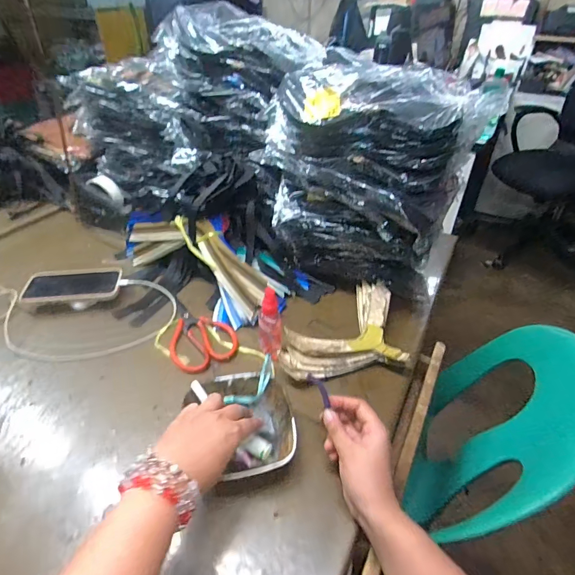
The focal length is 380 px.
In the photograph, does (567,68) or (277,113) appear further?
(567,68)

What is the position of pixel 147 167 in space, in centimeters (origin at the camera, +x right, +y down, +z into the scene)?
(-32.4, -27.7, 87.5)

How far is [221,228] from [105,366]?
28.0 centimetres

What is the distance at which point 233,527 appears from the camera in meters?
0.393

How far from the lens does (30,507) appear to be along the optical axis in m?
0.408

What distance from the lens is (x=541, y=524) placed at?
1.184m

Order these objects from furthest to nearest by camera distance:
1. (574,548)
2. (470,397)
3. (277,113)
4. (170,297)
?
1. (470,397)
2. (574,548)
3. (170,297)
4. (277,113)

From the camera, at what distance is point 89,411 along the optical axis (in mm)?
497

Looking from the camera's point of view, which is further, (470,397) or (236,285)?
(470,397)

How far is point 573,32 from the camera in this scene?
2.017 metres

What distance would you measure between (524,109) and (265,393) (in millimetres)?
2298

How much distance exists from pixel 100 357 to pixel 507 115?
244.4 cm

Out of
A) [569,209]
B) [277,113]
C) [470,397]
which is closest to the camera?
[277,113]

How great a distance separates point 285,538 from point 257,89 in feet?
2.091

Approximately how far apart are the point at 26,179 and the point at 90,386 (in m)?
0.693

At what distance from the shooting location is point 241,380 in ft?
1.611

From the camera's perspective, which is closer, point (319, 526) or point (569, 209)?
point (319, 526)

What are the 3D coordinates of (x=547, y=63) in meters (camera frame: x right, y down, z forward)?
(1.485, -1.279, 2.167)

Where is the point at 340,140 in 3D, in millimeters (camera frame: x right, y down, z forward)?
(76, -209, 541)

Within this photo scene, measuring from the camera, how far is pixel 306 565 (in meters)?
0.366

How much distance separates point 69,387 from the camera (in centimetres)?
52.7

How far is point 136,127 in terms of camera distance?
832 millimetres

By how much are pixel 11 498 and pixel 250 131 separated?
0.606m
